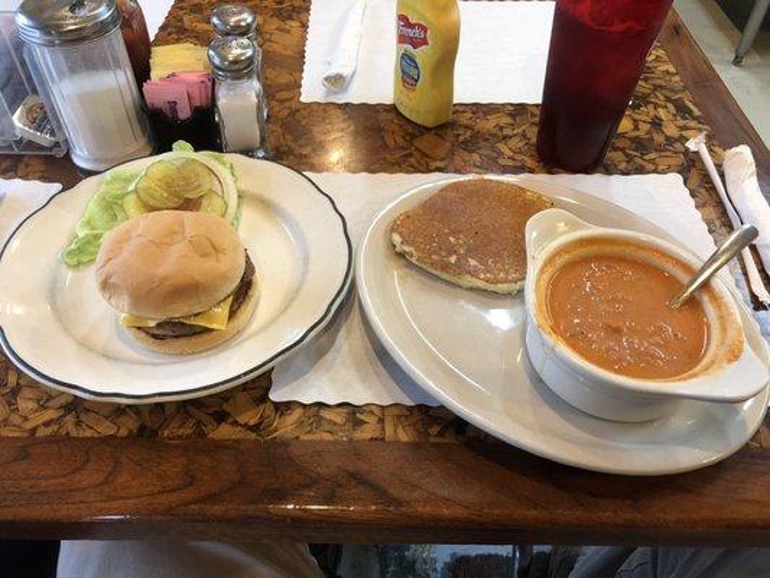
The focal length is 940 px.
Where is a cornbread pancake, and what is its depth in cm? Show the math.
Position in the image: (471, 233)
Edge pixels: (390, 239), (552, 205)
Apparent span = sqrt((552 - 390)^2 + (239 - 205)^2) = 166 px
Real span: about 12.1 cm
Distance = focal length * real span / apparent span = 940 * 12.1 / 166 = 68.5 cm
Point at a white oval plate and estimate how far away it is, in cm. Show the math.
Position in the image: (503, 370)
Edge pixels: (356, 272), (723, 457)
Apparent span = sqrt((723 - 356)^2 + (457 - 272)^2) = 411 px
Real span: about 27.0 cm
Distance = focal length * real span / apparent span = 940 * 27.0 / 411 = 61.8 cm
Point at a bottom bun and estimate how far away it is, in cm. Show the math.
Position in the image: (205, 335)
Edge pixels: (150, 348), (256, 305)
Apparent span = sqrt((256 - 150)^2 + (348 - 305)^2) = 114 px
Real span: about 7.8 cm
Distance = focal length * real span / apparent span = 940 * 7.8 / 114 = 64.3 cm
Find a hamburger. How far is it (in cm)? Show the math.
Position in the image: (178, 281)
Edge pixels: (100, 249), (253, 309)
Apparent span = sqrt((253 - 100)^2 + (309 - 249)^2) = 164 px
Real span: about 11.3 cm
Distance = focal length * real span / apparent span = 940 * 11.3 / 164 = 64.8 cm
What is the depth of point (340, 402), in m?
0.624
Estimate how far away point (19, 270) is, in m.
0.677
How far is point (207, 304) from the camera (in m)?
0.641
